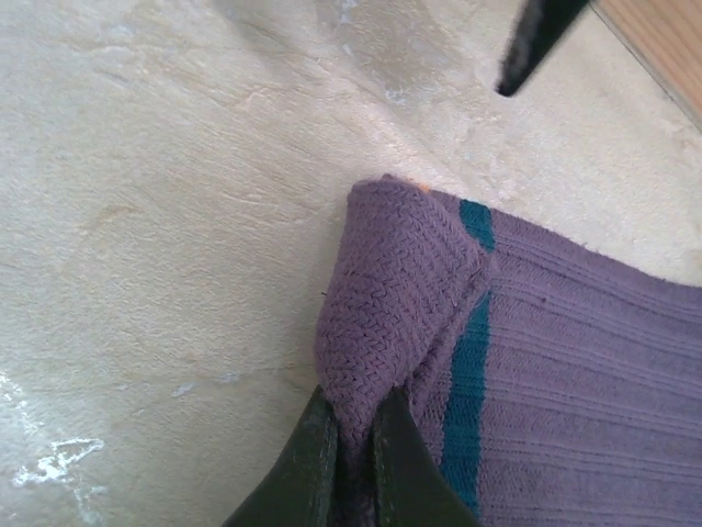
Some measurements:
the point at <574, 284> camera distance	134 mm
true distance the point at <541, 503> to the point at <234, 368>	81 mm
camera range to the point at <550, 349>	122 mm
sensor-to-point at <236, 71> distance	120 mm
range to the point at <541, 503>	104 mm
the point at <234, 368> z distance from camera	97 mm
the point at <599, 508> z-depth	110 mm
